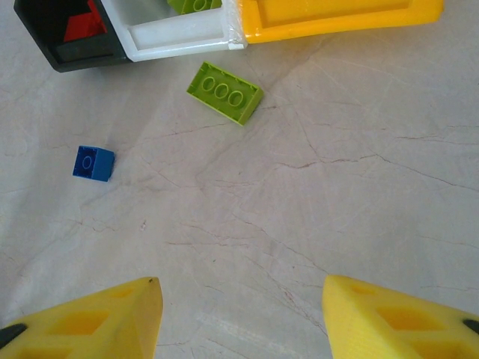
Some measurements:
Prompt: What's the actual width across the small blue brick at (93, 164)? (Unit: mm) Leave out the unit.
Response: 36

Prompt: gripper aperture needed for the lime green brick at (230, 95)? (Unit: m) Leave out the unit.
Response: 0.031

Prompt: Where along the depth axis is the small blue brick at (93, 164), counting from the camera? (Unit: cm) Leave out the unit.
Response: 28.8

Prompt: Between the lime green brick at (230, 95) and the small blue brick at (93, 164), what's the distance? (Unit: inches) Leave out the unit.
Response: 6.1

